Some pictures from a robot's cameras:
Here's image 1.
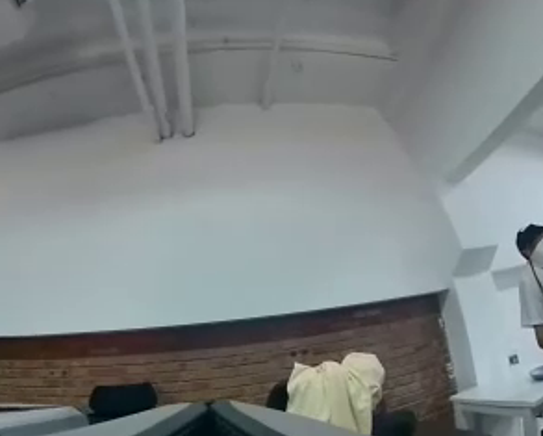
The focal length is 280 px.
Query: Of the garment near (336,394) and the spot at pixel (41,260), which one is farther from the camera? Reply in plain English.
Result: Measured from the camera, the farther of the spot at pixel (41,260) and the garment near (336,394) is the spot at pixel (41,260).
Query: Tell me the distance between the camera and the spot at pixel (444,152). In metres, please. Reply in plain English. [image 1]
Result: From the lens, the spot at pixel (444,152) is about 1.98m away.
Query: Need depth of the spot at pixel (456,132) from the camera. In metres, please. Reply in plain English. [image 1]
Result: The spot at pixel (456,132) lies at roughly 1.84m from the camera.
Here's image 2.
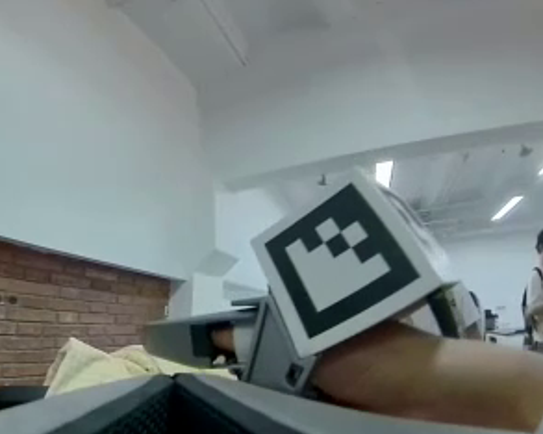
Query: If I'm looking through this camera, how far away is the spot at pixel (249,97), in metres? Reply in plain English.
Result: The z-distance from the camera to the spot at pixel (249,97) is 2.17m.
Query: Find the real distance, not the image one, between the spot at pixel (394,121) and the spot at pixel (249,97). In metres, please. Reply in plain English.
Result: As the crow flies, the spot at pixel (394,121) to the spot at pixel (249,97) is 1.06m.
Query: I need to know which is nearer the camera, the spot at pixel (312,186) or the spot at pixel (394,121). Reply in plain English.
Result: Of the two, the spot at pixel (312,186) and the spot at pixel (394,121), the one nearest the camera is the spot at pixel (394,121).
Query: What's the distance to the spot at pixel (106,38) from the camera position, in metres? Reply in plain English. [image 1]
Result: The camera's distance to the spot at pixel (106,38) comes out to 1.66m.
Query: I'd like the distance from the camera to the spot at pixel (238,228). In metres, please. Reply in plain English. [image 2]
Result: Looking through the camera, the spot at pixel (238,228) is about 2.22m away.
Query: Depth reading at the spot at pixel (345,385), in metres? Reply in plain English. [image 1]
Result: The spot at pixel (345,385) appears at a camera distance of 0.57m.
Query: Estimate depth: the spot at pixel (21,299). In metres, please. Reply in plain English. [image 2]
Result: The spot at pixel (21,299) is at a depth of 0.80m.
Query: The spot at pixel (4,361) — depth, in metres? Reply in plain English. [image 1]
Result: As far as I can tell, the spot at pixel (4,361) is 1.15m from the camera.
